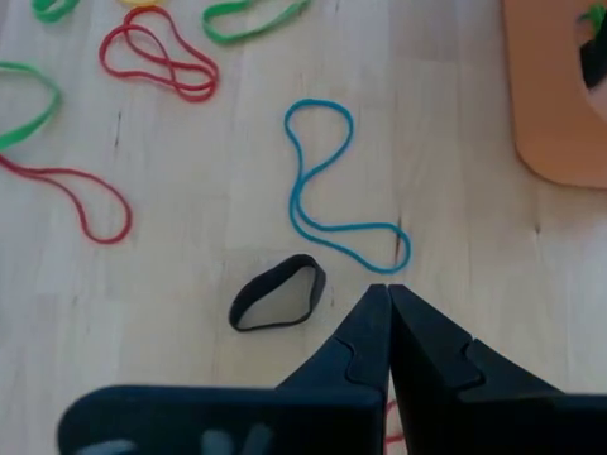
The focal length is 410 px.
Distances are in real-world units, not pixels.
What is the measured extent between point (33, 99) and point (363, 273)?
21.2 cm

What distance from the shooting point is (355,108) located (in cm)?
25.3

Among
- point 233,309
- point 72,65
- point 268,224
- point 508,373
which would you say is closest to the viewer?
point 508,373

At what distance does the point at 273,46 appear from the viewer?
262 mm

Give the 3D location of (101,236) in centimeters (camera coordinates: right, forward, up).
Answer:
(-10.7, 22.6, -0.5)

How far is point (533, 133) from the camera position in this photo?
0.734 feet

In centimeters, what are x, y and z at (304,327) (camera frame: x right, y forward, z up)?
(0.1, 21.7, -5.3)

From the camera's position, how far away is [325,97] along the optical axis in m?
0.254

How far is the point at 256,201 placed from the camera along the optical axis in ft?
0.769

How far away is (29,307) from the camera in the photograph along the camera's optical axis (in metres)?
0.215

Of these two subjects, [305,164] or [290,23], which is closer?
[305,164]

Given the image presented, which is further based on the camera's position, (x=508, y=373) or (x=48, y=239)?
(x=48, y=239)

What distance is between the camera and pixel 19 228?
8.87 inches

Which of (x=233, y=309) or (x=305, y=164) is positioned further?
(x=305, y=164)

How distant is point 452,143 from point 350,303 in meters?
0.119

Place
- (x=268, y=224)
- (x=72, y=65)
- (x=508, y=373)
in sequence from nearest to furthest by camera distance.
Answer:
(x=508, y=373), (x=268, y=224), (x=72, y=65)

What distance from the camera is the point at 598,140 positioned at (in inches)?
7.09

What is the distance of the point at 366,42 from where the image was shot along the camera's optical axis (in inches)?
10.48

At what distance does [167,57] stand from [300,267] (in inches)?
5.97

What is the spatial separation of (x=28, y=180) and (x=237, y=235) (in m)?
0.116

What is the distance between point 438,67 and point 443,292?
0.148m

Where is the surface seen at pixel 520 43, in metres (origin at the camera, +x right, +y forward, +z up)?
(0.132, 0.238, 0.112)
